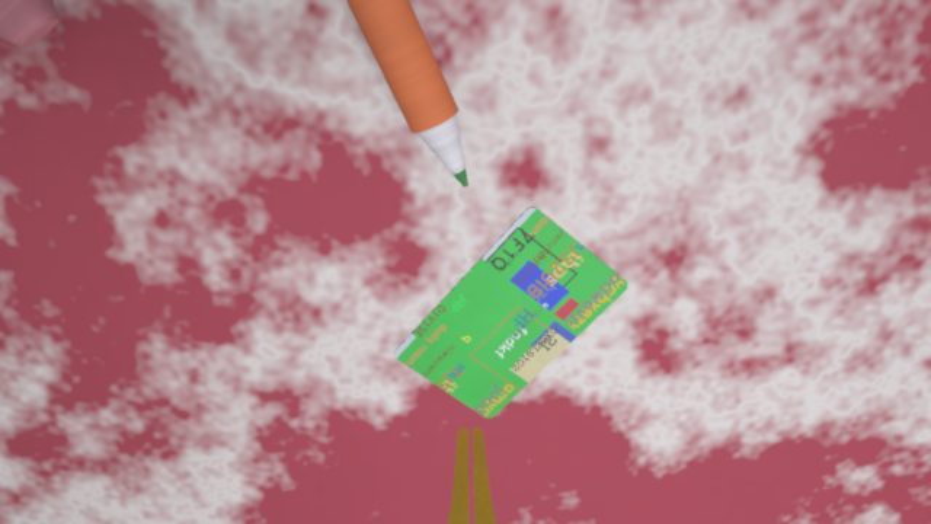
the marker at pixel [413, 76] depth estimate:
0.215 m
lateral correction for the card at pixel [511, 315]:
right
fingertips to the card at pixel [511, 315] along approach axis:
0.126 m
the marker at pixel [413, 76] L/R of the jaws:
left
